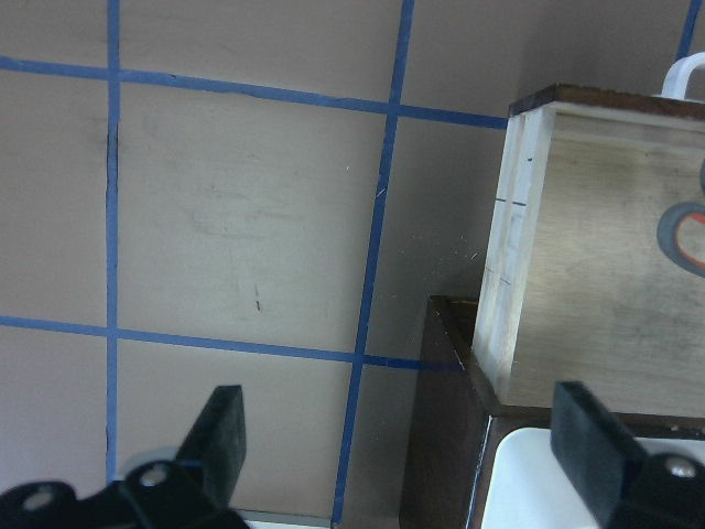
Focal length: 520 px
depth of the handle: 30.1 cm.
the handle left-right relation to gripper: Right.
